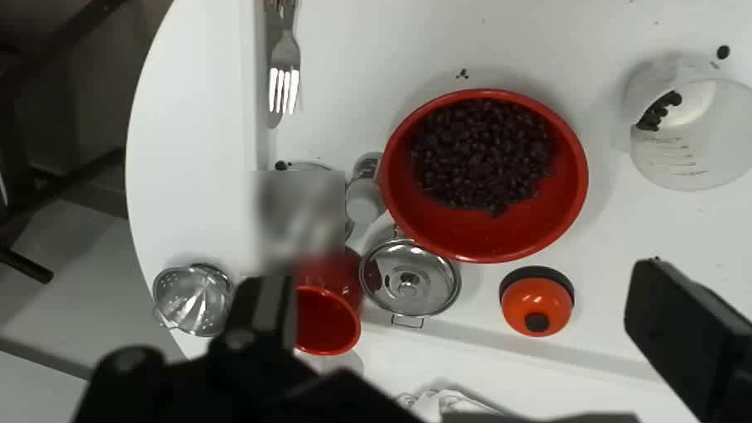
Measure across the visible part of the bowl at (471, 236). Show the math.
Physical size ≈ 16.9 cm
Edge pixels: (379, 175), (587, 175)
Size in the image = 587 − 379 = 208 px
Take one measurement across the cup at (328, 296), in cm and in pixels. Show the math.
Physical size ≈ 10.6 cm
Edge pixels: (328, 354), (329, 253)
Size in the image = √((329 − 328)² + (354 − 253)²) = 101 px
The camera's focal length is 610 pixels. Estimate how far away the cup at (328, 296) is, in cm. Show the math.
Distance = focal length × physical size ÷ size in the image = 610 × 10.6 ÷ 101 = 64.0 cm
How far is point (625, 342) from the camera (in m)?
0.624
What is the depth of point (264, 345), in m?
0.112
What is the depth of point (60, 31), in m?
1.169
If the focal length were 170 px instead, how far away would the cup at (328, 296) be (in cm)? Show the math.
Distance = focal length × physical size ÷ size in the image = 170 × 10.6 ÷ 101 = 17.8 cm
